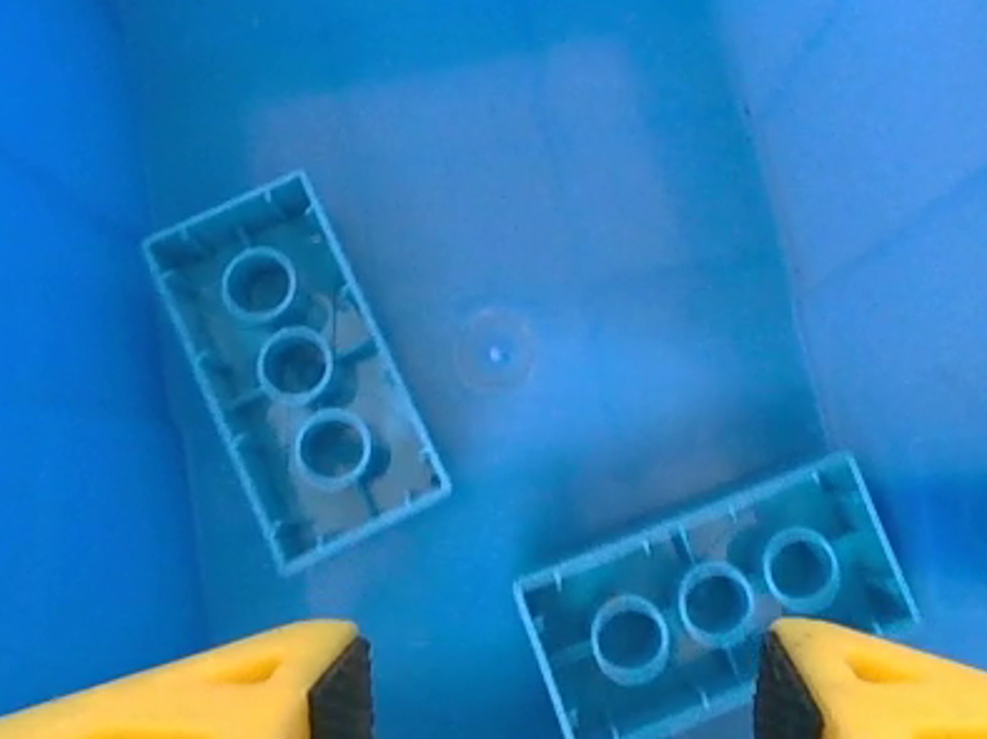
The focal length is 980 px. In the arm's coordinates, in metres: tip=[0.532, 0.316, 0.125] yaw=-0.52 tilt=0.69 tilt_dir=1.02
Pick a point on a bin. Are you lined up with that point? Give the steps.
Bin: at (742, 76)
Where the gripper would land if lowered vertically: (552, 604)
Error right in the picture ~ 0.039 m
Error up in the picture ~ 0.104 m
Picture right, in the arm's axes = (cos(yaw), sin(yaw)) = (cos(-0.52), sin(-0.52)) = (0.868, -0.497)
Picture up, in the arm's axes = (-sin(yaw), cos(yaw)) = (0.497, 0.868)
Move = error right * picture right + error up * picture up = 0.039 * (0.868, -0.497) + 0.104 * (0.497, 0.868) = (0.086, 0.071) m
New position = tip + move = (0.532, 0.316) + (0.086, 0.071) = (0.618, 0.387) m
Length of the move = sqrt(0.086**2 + 0.071**2) = 0.112 m
Lined up (within 0.02 m)? 0.112 >= 0.02, so no
